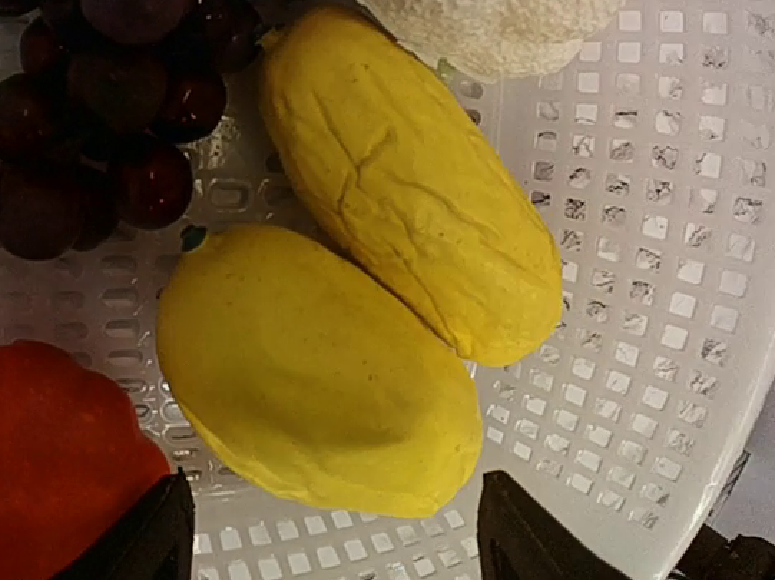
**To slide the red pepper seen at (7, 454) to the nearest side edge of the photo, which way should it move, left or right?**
left

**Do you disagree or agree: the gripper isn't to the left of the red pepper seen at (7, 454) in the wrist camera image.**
agree

